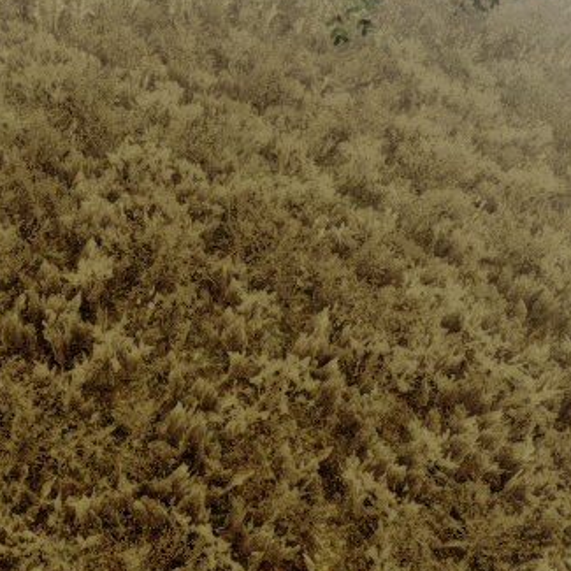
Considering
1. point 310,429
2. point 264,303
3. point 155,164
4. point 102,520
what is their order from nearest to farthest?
point 102,520
point 310,429
point 264,303
point 155,164

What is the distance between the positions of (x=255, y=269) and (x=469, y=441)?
199 centimetres

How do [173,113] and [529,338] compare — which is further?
[173,113]

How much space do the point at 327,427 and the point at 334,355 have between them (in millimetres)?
546

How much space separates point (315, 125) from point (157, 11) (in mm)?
3251

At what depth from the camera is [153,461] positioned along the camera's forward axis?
366 centimetres

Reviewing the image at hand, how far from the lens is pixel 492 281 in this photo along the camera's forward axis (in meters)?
6.17

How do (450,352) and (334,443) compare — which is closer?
(334,443)

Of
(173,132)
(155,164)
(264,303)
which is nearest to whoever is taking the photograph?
(264,303)

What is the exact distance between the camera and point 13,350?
13.0ft

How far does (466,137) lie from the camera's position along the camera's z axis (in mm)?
7584

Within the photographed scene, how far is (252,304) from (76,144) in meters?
2.47

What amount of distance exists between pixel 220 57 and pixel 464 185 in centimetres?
389

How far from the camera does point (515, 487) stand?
167 inches

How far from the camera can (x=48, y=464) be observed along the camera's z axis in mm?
3534

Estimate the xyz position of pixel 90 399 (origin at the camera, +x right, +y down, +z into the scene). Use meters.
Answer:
(-1.27, 0.72, 3.59)

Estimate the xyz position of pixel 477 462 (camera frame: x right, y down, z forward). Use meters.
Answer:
(1.33, 1.23, 4.33)

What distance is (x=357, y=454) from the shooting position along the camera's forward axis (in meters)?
4.18

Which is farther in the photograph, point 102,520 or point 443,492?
point 443,492

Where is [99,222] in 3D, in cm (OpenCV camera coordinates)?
(-164, -56, 474)

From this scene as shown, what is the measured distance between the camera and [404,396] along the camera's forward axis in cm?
478

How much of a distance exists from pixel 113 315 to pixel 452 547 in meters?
2.89

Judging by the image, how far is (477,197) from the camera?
22.4 ft
